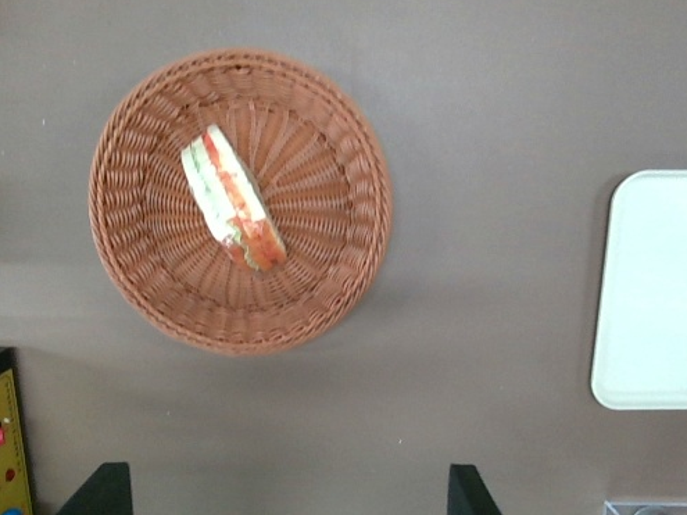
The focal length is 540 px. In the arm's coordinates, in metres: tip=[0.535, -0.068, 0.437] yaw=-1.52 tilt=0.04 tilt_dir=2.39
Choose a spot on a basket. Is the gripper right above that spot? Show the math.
Basket: pixel (332, 258)
Spot straight below the gripper: (331, 274)
Offset right in the image ≈ 0.001 m
Offset up in the image ≈ 0.016 m
Image right, in the arm's axes = (cos(yaw), sin(yaw)) = (cos(-1.52), sin(-1.52)) = (0.051, -0.999)
Image up, in the arm's axes = (-sin(yaw), cos(yaw)) = (0.999, 0.051)
Move = offset right · image right + offset up · image up = 0.001 · (0.051, -0.999) + 0.016 · (0.999, 0.051) = (0.016, 0.000) m
Goal = tip + move = (0.535, -0.068) + (0.016, 0.000) = (0.551, -0.068) m
Length of the move = √(0.016² + 0.000²) = 0.016 m
Lined up (within 0.02 m)? 0.016 < 0.02, so yes
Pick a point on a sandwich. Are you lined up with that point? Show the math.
Sandwich: pixel (232, 199)
Spot straight below the gripper: (331, 274)
Offset right in the image ≈ -0.082 m
Offset up in the image ≈ 0.080 m
Image right, in the arm's axes = (cos(yaw), sin(yaw)) = (cos(-1.52), sin(-1.52)) = (0.051, -0.999)
Image up, in the arm's axes = (-sin(yaw), cos(yaw)) = (0.999, 0.051)
Move = offset right · image right + offset up · image up = -0.082 · (0.051, -0.999) + 0.080 · (0.999, 0.051) = (0.076, 0.086) m
Goal = tip + move = (0.535, -0.068) + (0.076, 0.086) = (0.611, 0.018) m
Length of the move = √(0.076² + 0.086²) = 0.115 m
Lined up (within 0.02 m)? 0.115 ≥ 0.02, so no
